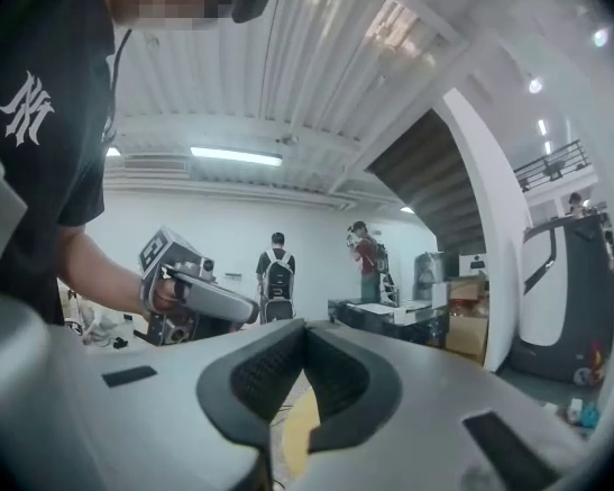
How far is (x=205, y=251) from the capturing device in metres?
2.81

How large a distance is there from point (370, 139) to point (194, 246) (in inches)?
129.27

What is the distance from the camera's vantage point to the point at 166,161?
6.680 feet

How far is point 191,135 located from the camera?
1768mm

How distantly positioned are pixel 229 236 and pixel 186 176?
1.33m

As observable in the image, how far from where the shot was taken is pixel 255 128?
168.4 cm

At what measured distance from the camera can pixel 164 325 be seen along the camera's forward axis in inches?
6.47

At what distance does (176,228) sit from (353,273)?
365.5 centimetres

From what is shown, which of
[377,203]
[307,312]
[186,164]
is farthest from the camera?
[377,203]

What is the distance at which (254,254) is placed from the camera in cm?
306.6

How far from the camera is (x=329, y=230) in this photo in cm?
358.3

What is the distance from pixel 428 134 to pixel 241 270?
3.46 meters

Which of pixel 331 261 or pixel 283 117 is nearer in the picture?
pixel 283 117

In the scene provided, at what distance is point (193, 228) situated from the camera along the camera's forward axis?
9.156 feet

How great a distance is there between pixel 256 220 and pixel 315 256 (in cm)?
137.5

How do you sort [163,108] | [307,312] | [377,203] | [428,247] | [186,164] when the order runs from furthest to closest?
1. [428,247]
2. [377,203]
3. [307,312]
4. [186,164]
5. [163,108]

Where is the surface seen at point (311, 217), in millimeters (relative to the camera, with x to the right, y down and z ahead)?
(95, -589, 3509)

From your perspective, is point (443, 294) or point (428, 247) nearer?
point (443, 294)

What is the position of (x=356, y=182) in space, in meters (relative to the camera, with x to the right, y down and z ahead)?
(0.920, -1.156, 2.946)

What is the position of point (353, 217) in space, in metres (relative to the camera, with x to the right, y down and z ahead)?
(1.066, -0.643, 3.806)

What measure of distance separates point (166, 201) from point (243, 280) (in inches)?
86.22

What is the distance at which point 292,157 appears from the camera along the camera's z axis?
2453mm

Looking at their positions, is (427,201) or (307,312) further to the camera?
(307,312)
